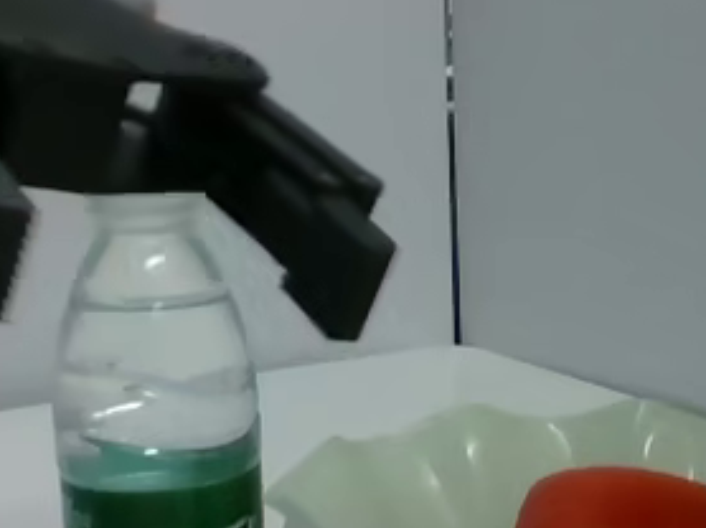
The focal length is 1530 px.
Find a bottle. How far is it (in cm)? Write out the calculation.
Position in the image: (161, 486)
Edges: (61, 480), (259, 466)
Apparent span = √((259 − 61)² + (480 − 466)²) = 198 px
Real span ≈ 5.6 cm
Distance from the camera = focal length × real span ÷ apparent span = 1530 × 5.6 ÷ 198 = 43.3 cm
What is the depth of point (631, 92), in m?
0.84
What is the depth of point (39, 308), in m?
0.91
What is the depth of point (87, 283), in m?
0.44
